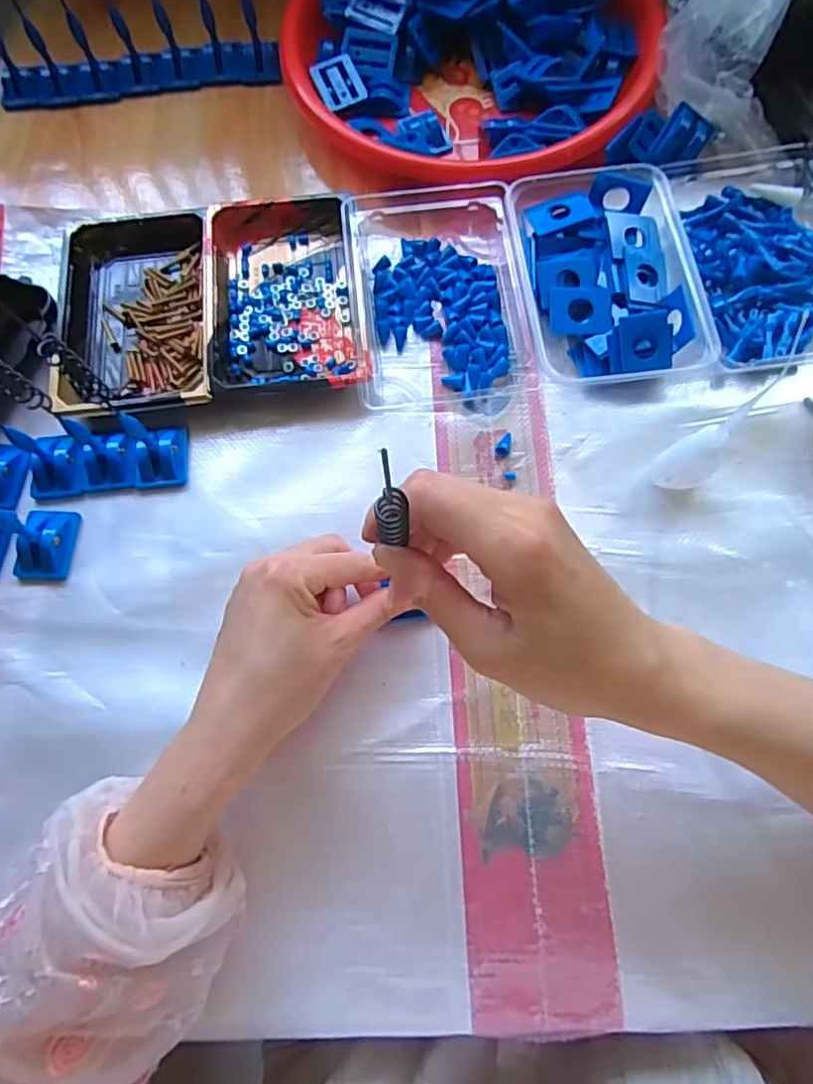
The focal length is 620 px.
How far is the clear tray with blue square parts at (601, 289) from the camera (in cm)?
42.4
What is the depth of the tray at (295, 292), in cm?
43.7
